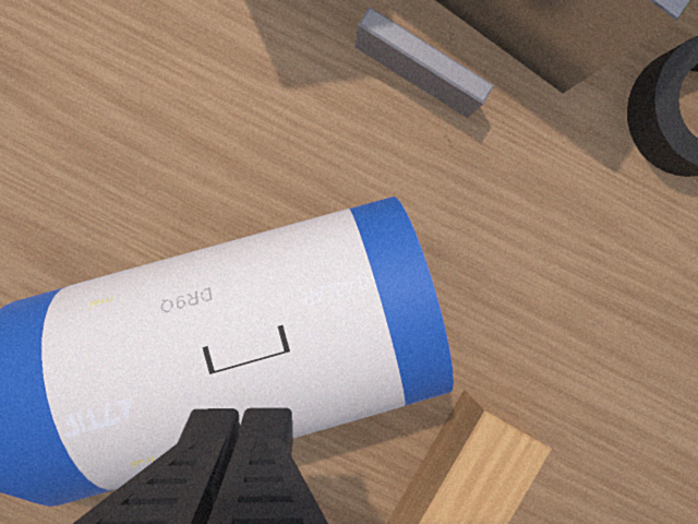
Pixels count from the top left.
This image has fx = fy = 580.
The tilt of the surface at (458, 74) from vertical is 90°.
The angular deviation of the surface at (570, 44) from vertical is 0°.
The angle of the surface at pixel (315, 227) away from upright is 25°.
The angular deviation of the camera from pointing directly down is 3°.
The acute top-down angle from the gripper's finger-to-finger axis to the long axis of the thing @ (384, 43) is 32°.
